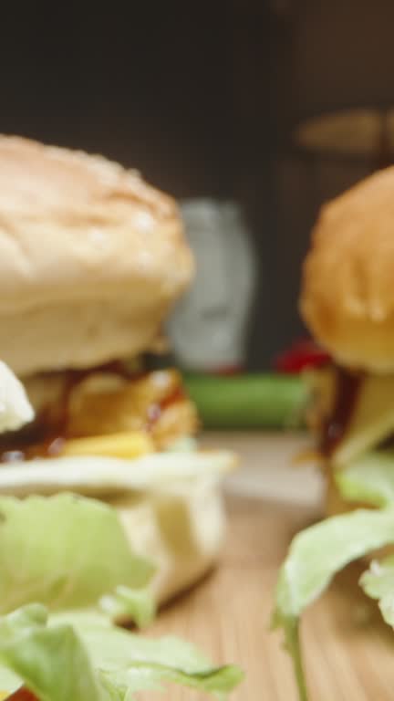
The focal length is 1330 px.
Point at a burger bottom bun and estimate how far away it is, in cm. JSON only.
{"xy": [176, 531], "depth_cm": 32.7}
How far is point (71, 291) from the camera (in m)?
0.305
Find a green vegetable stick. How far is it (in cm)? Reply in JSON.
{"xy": [249, 400], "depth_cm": 57.2}
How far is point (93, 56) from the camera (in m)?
0.623
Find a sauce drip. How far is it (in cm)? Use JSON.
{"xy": [340, 409], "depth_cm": 34.9}
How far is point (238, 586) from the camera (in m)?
0.341
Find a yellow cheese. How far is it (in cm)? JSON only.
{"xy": [109, 445], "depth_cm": 31.5}
